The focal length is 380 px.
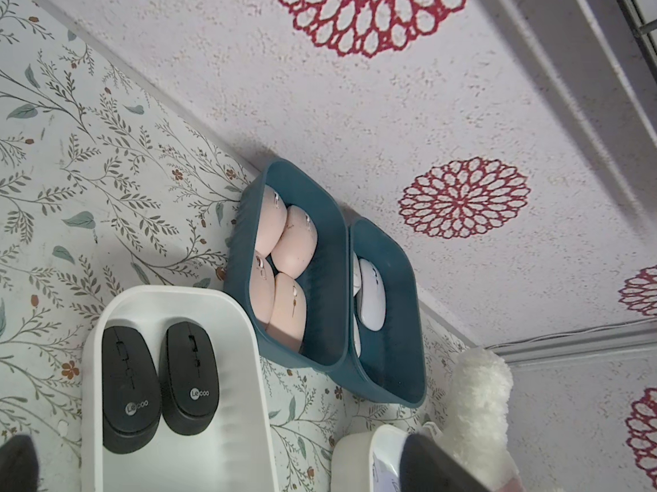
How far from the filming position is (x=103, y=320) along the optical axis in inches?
10.05

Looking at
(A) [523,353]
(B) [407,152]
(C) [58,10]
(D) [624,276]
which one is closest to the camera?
(C) [58,10]

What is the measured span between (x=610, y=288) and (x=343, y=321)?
56.1 cm

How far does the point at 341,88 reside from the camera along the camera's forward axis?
0.516 metres

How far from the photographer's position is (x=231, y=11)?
43.1 cm

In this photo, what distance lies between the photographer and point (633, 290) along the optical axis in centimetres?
83.1

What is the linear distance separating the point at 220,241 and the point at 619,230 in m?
0.607

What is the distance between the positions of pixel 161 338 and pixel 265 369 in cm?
14.3

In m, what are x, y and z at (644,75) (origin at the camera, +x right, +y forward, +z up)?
(0.325, 0.516, 0.174)

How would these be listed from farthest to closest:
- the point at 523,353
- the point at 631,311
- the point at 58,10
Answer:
the point at 523,353 > the point at 631,311 > the point at 58,10

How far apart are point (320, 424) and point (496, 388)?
0.889 ft

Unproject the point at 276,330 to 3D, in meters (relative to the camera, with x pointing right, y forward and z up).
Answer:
(-0.065, 0.462, -0.095)

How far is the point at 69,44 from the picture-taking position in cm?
38.1

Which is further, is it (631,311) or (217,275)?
(631,311)

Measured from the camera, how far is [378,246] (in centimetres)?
67.7

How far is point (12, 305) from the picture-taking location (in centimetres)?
26.1

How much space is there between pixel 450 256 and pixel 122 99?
611mm

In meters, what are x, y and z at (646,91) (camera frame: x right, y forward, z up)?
(0.337, 0.532, 0.162)

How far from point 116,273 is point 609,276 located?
2.646ft

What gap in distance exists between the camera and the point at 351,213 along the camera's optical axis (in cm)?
69.7

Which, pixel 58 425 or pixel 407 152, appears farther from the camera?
pixel 407 152

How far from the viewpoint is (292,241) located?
531 millimetres

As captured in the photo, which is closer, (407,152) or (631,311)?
(407,152)
